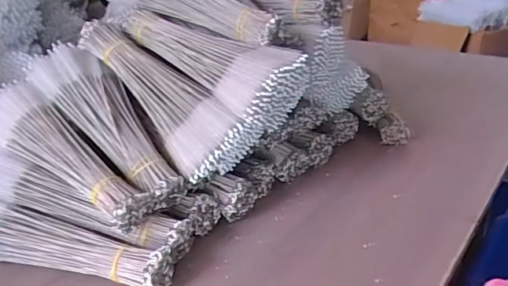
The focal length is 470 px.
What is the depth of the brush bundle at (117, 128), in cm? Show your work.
Edges: (48, 52), (185, 193)
Real size ≈ 22.6 cm
Apparent size = √((185 - 48)² + (193 - 52)²) = 197 px
Distance = focal length × real size / apparent size = 470 × 22.6 / 197 = 53.9 cm
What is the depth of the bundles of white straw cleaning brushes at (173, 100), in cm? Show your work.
Edges: (78, 43), (300, 96)
Real size ≈ 27.3 cm
Apparent size = √((300 - 78)² + (96 - 43)²) = 228 px
Distance = focal length × real size / apparent size = 470 × 27.3 / 228 = 56.3 cm
